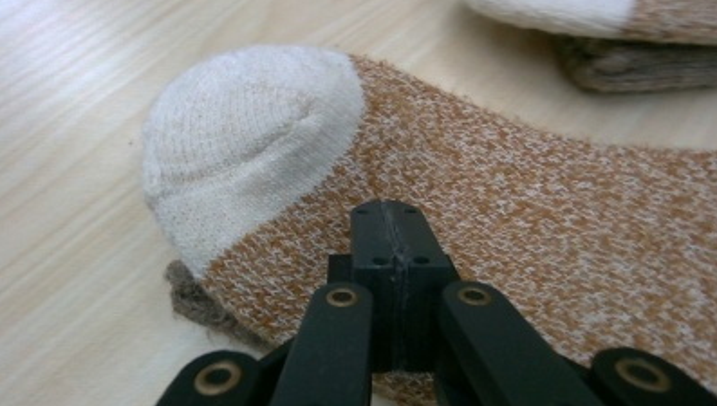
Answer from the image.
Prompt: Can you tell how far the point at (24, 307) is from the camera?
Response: Close to 12.5 cm.

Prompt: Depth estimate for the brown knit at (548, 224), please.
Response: I'd say 11.6 cm.

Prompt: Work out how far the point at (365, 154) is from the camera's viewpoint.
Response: That's 12.9 cm.

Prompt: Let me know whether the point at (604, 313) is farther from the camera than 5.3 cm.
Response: Yes

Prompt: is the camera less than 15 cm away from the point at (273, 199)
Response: Yes

